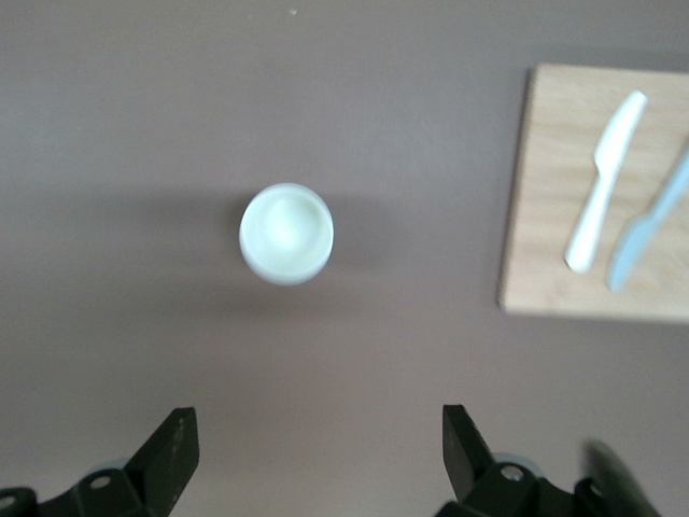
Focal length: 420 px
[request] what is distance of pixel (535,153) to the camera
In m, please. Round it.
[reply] I'd estimate 0.39 meters.
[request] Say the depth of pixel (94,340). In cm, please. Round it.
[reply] 43 centimeters from the camera.
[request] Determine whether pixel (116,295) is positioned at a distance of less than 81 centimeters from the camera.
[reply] Yes
